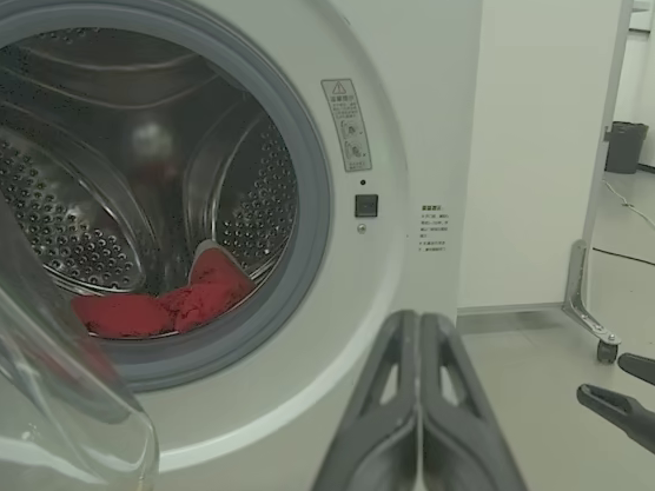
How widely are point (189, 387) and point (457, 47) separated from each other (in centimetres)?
37.1

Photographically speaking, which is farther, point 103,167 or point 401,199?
point 103,167

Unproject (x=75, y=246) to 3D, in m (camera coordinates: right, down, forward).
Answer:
(-0.315, 0.002, 0.799)

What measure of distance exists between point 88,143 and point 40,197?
8.7 centimetres

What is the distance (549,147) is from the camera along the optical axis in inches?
43.93

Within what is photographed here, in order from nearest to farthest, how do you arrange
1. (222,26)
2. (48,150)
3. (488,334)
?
1. (222,26)
2. (48,150)
3. (488,334)

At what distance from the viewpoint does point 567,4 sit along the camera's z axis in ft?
3.334

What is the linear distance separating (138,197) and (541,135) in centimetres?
74.6

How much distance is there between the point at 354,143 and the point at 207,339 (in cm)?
21.2

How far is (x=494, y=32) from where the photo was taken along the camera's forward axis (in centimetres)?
101.4

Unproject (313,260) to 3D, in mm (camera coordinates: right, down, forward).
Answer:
(-10, 14, 512)

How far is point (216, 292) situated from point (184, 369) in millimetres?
86

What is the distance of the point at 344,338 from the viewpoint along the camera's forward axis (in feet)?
1.782

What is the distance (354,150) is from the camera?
0.489m

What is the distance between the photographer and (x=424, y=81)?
0.465 metres

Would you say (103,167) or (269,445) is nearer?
(269,445)

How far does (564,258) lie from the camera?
3.993ft

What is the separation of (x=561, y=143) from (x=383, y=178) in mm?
761

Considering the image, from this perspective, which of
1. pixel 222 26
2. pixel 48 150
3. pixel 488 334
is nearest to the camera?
pixel 222 26

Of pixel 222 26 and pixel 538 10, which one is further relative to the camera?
pixel 538 10

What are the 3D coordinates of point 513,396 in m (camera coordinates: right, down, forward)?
(0.339, 0.279, 1.025)

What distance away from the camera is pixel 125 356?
52.8 cm

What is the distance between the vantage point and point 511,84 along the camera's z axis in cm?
105.5
